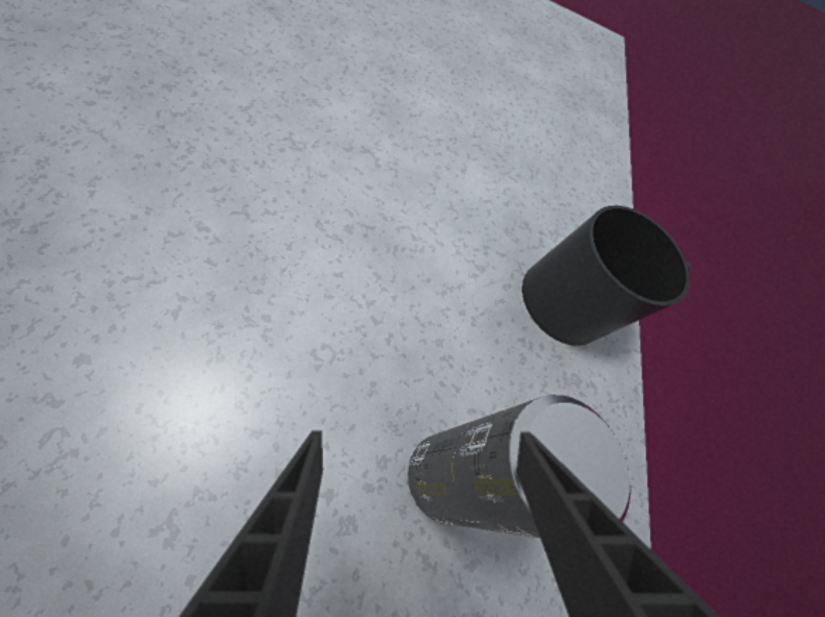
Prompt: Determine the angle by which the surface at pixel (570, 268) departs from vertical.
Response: 0 degrees.

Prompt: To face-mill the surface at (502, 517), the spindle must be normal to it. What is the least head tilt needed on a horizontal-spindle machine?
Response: 0 degrees.

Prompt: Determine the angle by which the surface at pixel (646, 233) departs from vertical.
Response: 0 degrees.

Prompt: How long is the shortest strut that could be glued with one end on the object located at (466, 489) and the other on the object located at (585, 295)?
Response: 0.123 m.

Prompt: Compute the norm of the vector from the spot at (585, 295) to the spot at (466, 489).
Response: 0.175 m.

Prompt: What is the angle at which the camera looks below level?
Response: 60 degrees.

